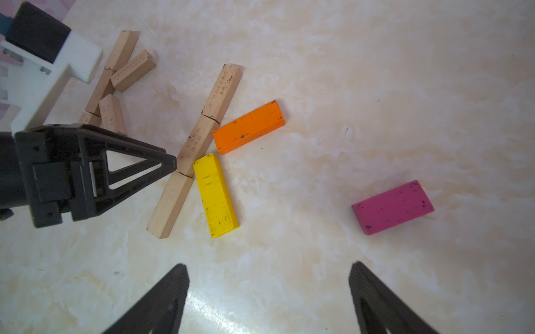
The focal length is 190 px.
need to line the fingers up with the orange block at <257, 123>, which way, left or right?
left
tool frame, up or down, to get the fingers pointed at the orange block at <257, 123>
up
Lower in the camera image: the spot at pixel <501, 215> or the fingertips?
the fingertips
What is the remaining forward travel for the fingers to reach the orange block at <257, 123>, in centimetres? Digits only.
16.4
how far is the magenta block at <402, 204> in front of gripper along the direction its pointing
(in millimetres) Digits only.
78
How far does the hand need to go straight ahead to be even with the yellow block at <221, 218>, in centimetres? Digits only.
10.1
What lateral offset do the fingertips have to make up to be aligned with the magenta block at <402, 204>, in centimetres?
12.5 right
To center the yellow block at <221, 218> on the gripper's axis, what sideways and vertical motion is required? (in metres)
0.050 left / 0.053 down
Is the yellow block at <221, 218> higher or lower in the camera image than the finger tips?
higher
